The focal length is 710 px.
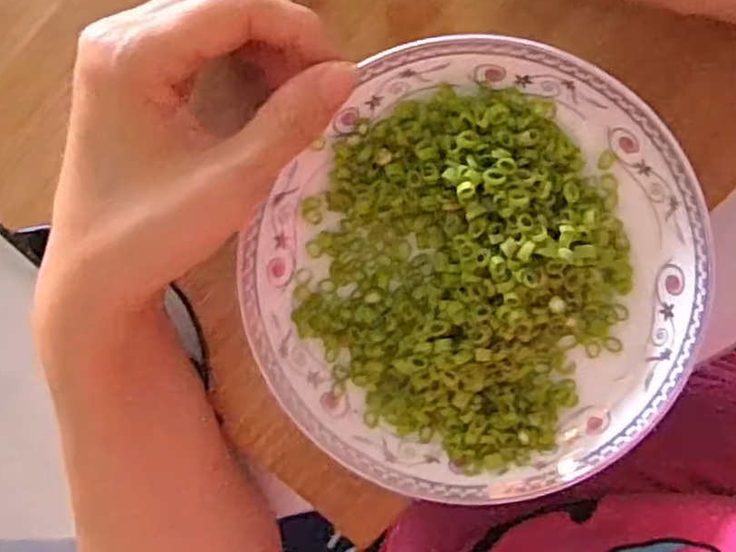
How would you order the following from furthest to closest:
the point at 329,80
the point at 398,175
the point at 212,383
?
the point at 212,383
the point at 398,175
the point at 329,80

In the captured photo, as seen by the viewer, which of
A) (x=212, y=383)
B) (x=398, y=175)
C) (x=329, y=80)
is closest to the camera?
(x=329, y=80)

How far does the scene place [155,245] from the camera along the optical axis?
0.242 meters

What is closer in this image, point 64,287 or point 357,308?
point 64,287

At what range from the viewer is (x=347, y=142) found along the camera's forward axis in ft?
0.900

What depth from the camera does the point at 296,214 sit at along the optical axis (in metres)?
0.286

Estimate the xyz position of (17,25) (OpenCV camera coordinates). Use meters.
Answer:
(-0.135, -0.099, 0.303)

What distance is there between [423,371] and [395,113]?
9.9 centimetres

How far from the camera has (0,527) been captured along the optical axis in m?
0.381

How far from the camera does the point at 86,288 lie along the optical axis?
0.245 metres

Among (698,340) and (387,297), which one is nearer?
(698,340)

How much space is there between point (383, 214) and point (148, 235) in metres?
0.086

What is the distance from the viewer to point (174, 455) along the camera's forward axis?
0.976 feet

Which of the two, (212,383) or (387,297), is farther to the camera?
(212,383)

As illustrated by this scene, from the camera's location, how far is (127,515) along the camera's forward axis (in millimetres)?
294

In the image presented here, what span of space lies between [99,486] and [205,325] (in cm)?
7.2

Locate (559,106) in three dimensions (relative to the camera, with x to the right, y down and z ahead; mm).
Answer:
(73, -65, 264)

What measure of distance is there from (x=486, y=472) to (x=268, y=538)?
11.6 cm

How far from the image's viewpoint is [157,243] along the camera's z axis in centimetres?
24.2

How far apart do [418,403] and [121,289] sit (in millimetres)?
118

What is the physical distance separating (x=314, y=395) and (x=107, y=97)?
0.133 metres

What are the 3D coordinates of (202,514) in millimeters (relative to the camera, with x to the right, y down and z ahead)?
(-67, 99, 311)

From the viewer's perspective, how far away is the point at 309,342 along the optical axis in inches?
11.67
